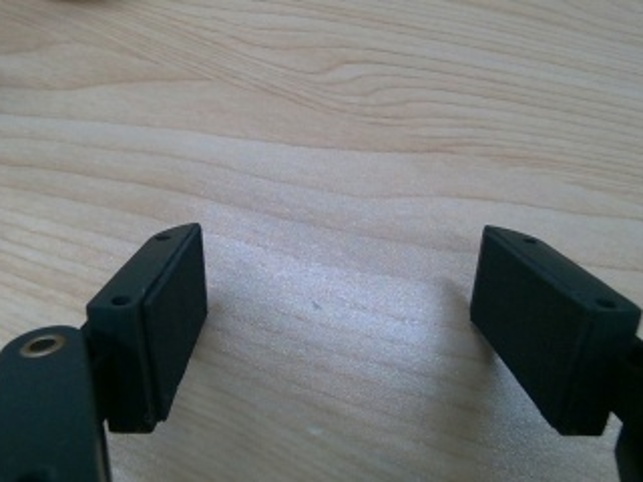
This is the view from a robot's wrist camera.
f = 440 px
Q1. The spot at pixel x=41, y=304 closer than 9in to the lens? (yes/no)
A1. Yes.

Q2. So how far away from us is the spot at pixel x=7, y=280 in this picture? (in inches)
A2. Close to 4.1in.

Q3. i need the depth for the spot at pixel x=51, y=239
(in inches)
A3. I'd estimate 4.4in.

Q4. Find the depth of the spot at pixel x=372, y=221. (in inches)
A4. It's 4.6in away.

